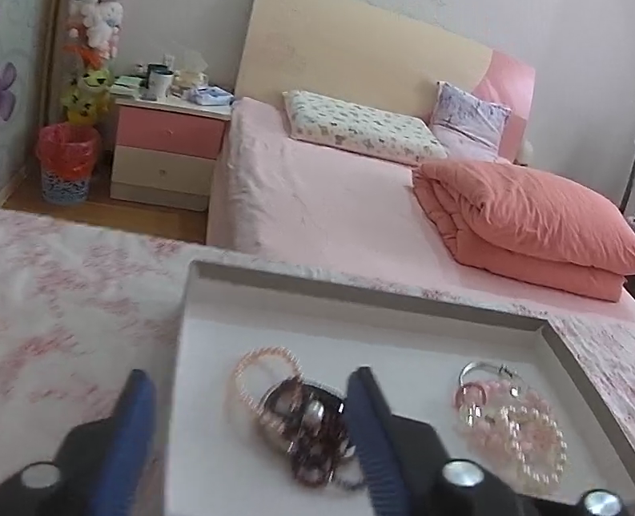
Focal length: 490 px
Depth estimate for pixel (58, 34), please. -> About 70.7 in.
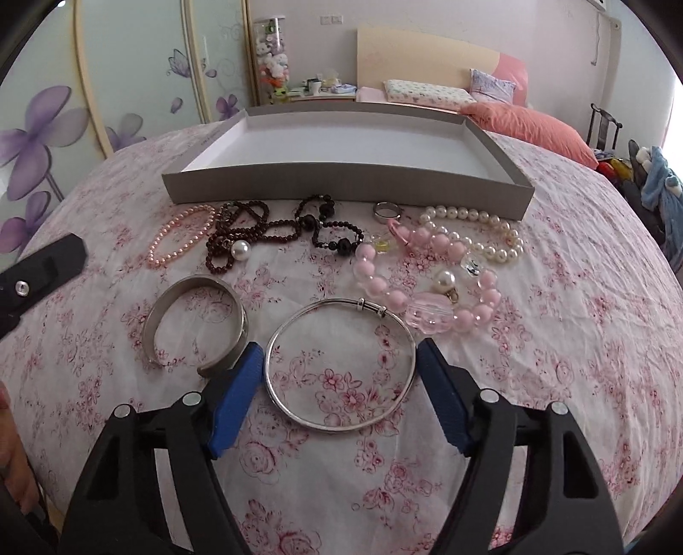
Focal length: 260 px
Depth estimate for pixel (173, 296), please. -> About 5.6 in.
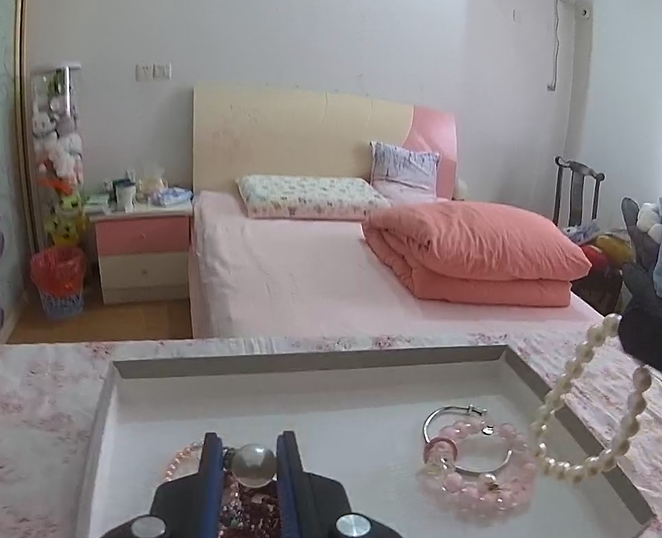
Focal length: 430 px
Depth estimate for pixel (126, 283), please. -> About 70.3 in.
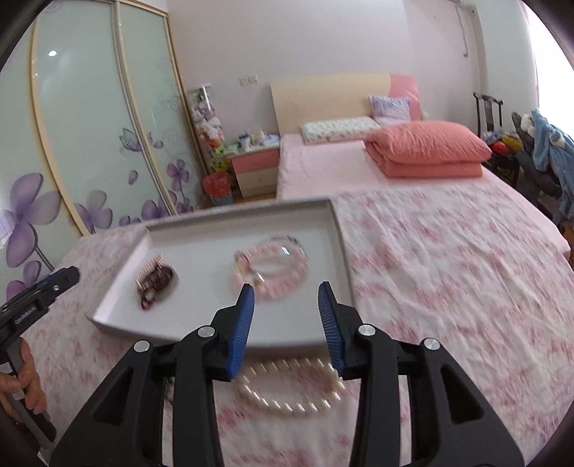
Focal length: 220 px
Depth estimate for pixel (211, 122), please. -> About 70.9 in.
